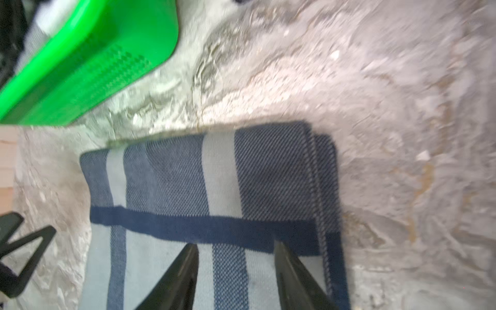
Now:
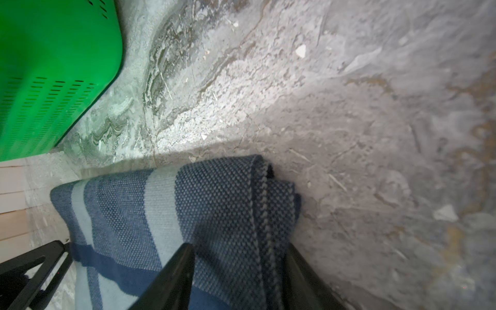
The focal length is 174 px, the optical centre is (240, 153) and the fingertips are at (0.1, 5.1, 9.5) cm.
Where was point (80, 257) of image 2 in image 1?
[103, 219]
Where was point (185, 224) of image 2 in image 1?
[243, 166]
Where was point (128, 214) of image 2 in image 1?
[179, 167]
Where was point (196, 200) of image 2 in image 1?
[256, 148]
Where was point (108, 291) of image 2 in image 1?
[137, 244]
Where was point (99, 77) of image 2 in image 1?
[155, 56]
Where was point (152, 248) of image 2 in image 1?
[201, 195]
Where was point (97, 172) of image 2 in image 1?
[128, 142]
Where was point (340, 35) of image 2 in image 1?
[362, 47]
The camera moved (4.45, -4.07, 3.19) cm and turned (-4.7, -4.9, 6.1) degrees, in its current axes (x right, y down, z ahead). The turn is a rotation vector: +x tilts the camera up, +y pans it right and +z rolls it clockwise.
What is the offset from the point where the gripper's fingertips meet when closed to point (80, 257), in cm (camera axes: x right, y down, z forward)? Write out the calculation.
Same point in image 1: (103, 219)
Lens distortion: small
Corrected for the turn = (103, 219) rotated by (4.7, 4.9, -6.1) degrees = (135, 212)
Disparity in x = 135 - 80 = 55 px
Pixels from centre = 135 - 240 = -105 px
Depth = (focal length * move right - pixels from centre * move ahead) / disparity = (174 * 4.45 - (-105) * 3.19) / 55 = (774.3 - (-334.95)) / 55 = 1109.25 / 55 = 20.2 cm
Right of the camera ~ -18.6 cm
Down from the camera ~ 11.3 cm
Offset = (right, down, depth) - fingertips = (-18.6, 11.3, 20.2) - (0.1, 5.1, 9.5) = (-18.7, 6.2, 10.7) cm
Between the fingers? no
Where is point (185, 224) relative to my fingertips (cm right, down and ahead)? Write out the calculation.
Same point in image 1: (243, 166)
Lens distortion: small
Corrected for the turn = (243, 166) rotated by (4.7, 4.9, -6.1) degrees = (259, 151)
Disparity in x = 259 - 185 = 74 px
Pixels from centre = 259 - 240 = 19 px
Depth = (focal length * move right - pixels from centre * move ahead) / disparity = (174 * 4.45 - 19 * 3.19) / 74 = (774.3 - 60.61) / 74 = 713.69 / 74 = 9.6 cm
Right of the camera ~ -3.0 cm
Down from the camera ~ 3.6 cm
Offset = (right, down, depth) - fingertips = (-3.0, 3.6, 9.6) - (0.1, 5.1, 9.5) = (-3.1, -1.5, 0.1) cm
Between the fingers? maybe
